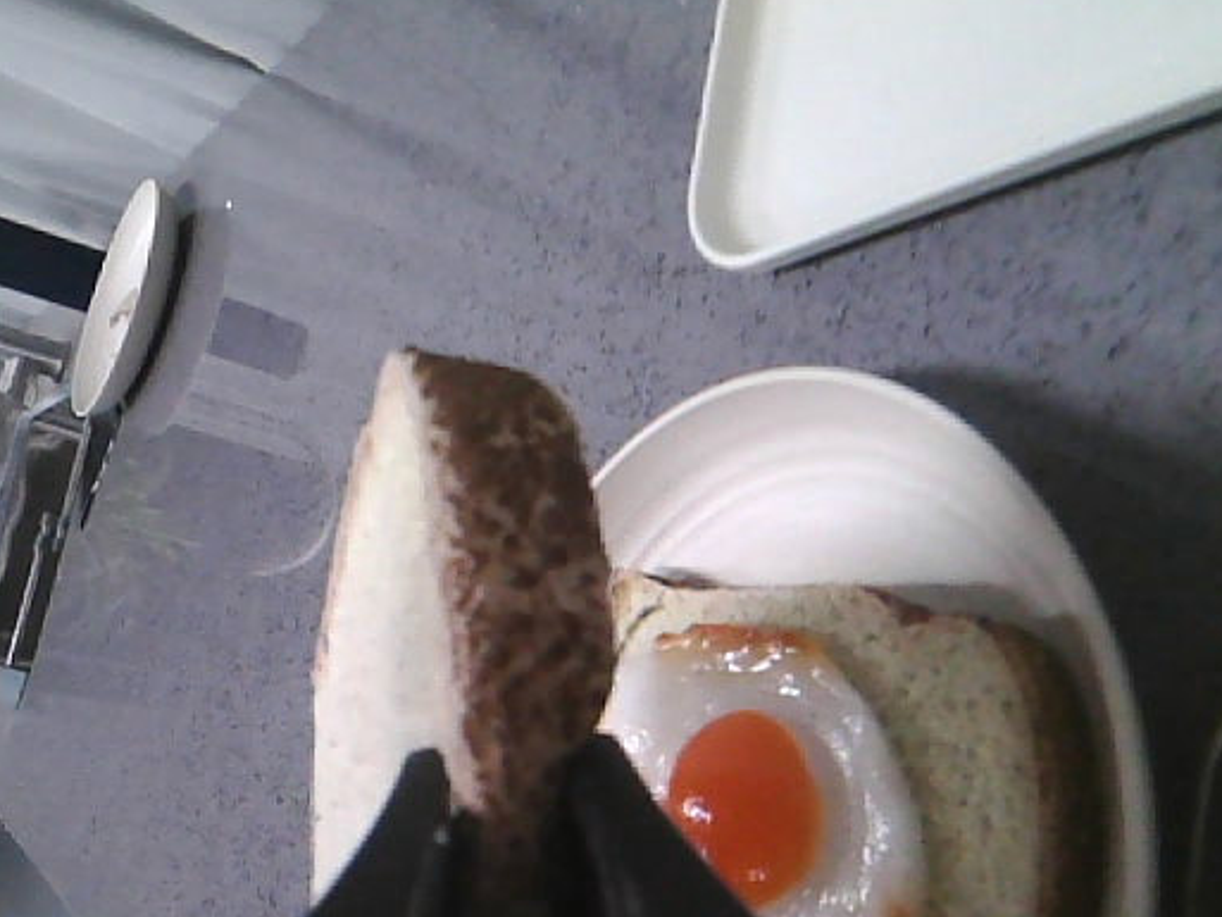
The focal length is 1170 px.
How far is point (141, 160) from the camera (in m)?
1.11
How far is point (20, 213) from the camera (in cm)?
129.6
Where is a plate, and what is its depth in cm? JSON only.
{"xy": [146, 234], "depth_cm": 104.6}
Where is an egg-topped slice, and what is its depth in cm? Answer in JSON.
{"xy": [739, 722], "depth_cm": 22.6}
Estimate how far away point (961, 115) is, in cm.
26.5
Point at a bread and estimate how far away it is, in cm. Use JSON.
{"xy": [977, 710], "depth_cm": 19.5}
